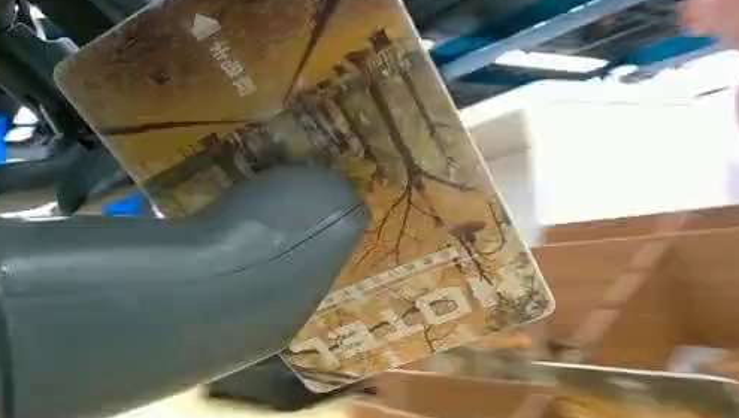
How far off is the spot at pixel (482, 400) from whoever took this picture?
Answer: 0.271 metres
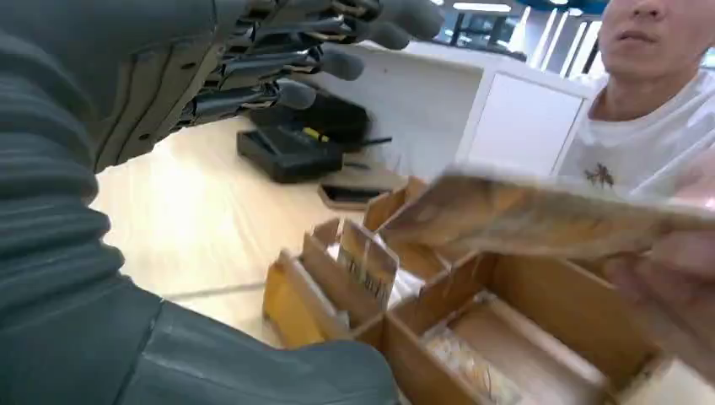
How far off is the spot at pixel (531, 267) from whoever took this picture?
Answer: 0.263 metres
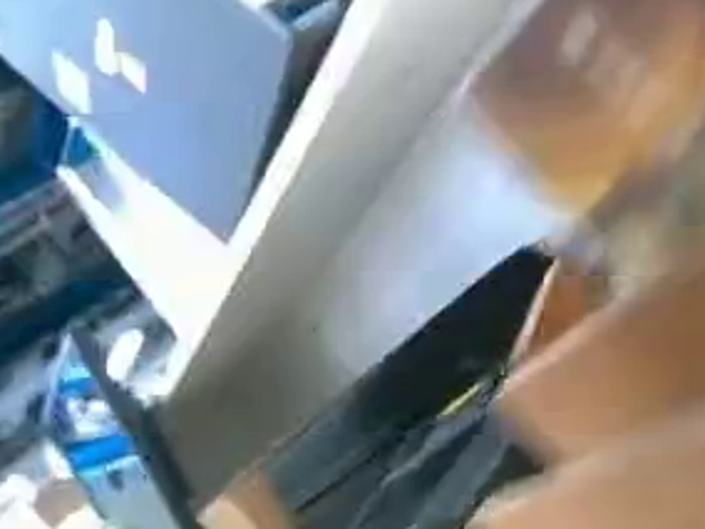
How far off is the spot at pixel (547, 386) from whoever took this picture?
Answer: 0.170 metres
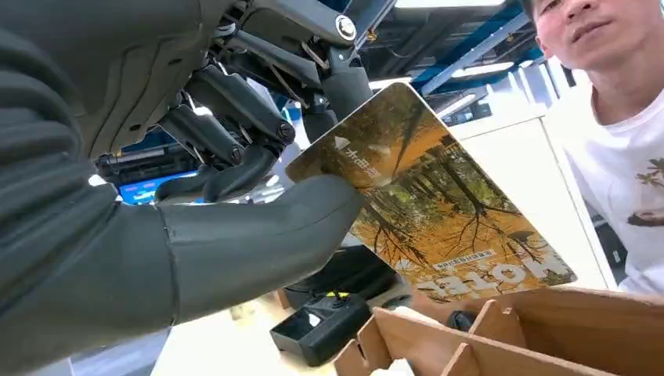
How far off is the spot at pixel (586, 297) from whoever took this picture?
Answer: 0.149 metres
